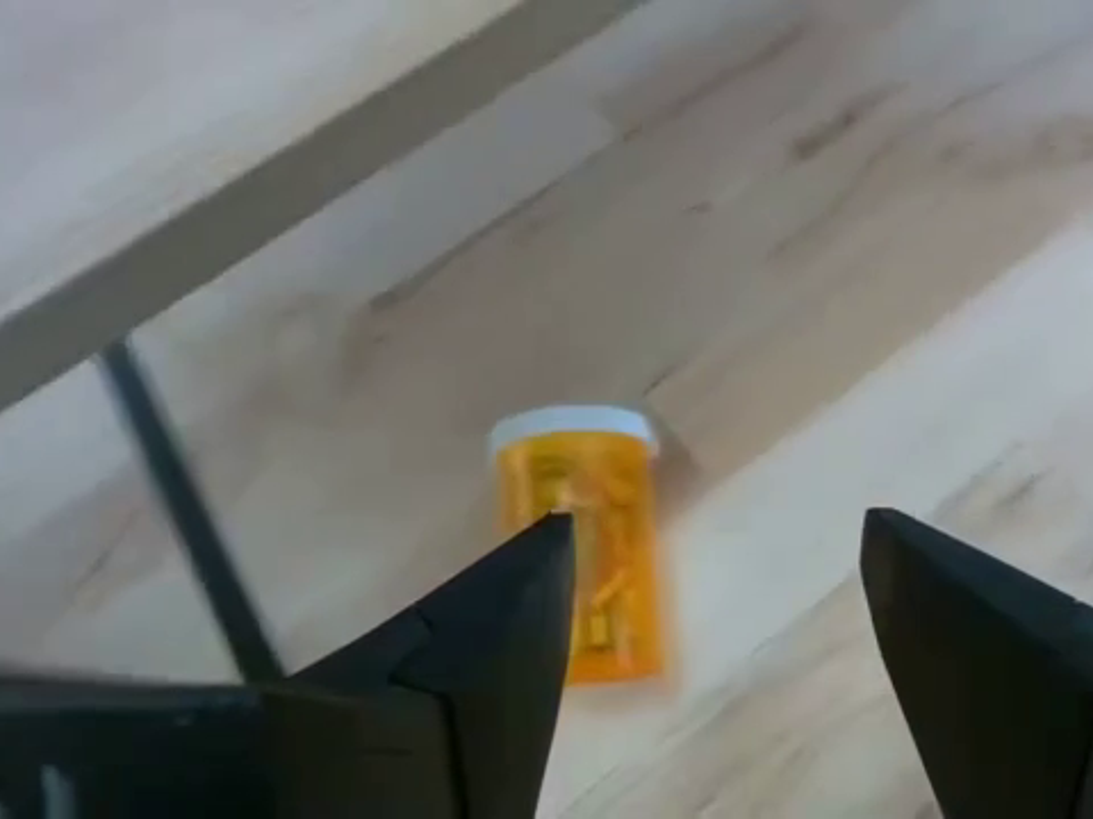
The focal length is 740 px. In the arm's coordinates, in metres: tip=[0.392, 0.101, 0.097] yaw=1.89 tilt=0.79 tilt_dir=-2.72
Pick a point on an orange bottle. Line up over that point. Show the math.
Orange bottle: at (574, 453)
Going straight down, the gripper lands at: (725, 645)
Error right in the image ≈ -0.038 m
Error up in the image ≈ 0.046 m
Image right, in the arm's axes = (cos(yaw), sin(yaw)) = (cos(1.89), sin(1.89)) = (-0.314, 0.949)
Image up, in the arm's axes = (-sin(yaw), cos(yaw)) = (-0.949, -0.314)
Move = error right × image right + error up × image up = -0.038 × (-0.314, 0.949) + 0.046 × (-0.949, -0.314) = (-0.032, -0.051) m
New position = tip + move = (0.392, 0.101) + (-0.032, -0.051) = (0.360, 0.050) m
Length of the move = √((-0.032)² + (-0.051)²) = 0.060 m
Lined up to begin with (within 0.02 m)? 0.060 ≥ 0.02, so no
